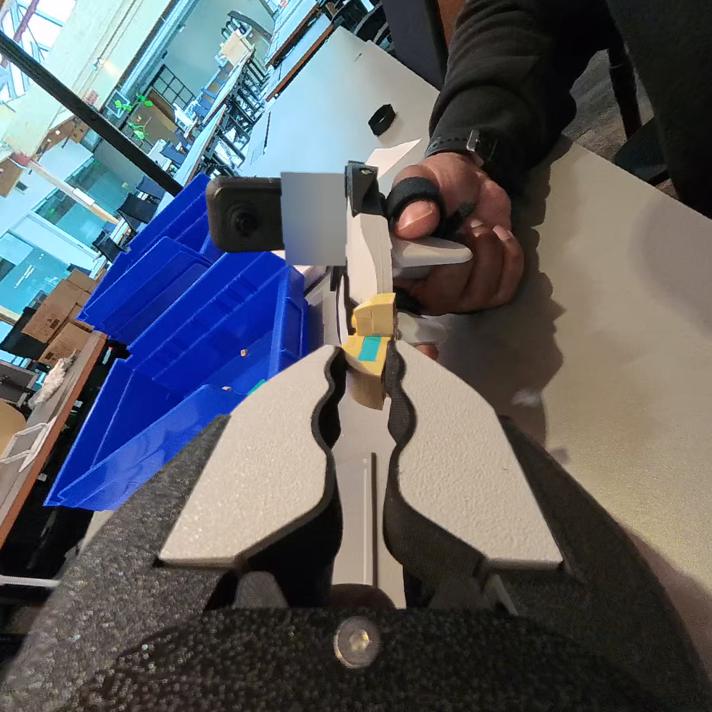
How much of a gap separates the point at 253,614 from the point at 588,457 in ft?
0.61

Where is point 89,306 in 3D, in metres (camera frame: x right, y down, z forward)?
(-0.494, -0.086, 0.731)

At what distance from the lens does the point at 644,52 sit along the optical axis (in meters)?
0.23

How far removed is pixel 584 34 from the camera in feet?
1.03

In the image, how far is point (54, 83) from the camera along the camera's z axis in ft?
3.83

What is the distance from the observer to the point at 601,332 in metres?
0.21

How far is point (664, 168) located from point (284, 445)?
0.47 meters

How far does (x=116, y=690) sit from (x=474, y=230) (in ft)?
0.80

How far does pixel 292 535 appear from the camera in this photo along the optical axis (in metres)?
0.06

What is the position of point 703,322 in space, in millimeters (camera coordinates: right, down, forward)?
(169, -15, 184)

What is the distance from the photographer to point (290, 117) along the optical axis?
5.556 ft

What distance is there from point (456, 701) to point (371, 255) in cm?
14.6

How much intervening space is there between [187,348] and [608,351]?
47.9cm

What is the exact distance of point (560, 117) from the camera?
0.33m

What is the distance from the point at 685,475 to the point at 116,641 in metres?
0.20

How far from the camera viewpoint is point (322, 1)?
3483 millimetres

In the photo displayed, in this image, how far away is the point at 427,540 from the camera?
6.4 centimetres

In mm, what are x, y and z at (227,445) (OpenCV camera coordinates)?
(-28, 20, 84)
